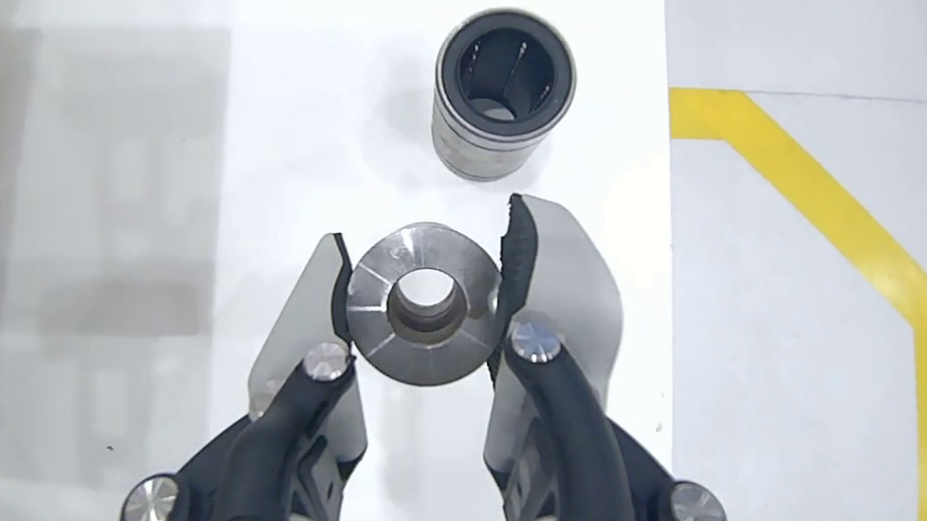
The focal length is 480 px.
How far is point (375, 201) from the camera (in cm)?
23.8
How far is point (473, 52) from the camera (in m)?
0.186
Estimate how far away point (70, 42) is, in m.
0.243
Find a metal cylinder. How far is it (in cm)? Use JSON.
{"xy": [505, 71], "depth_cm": 21.0}
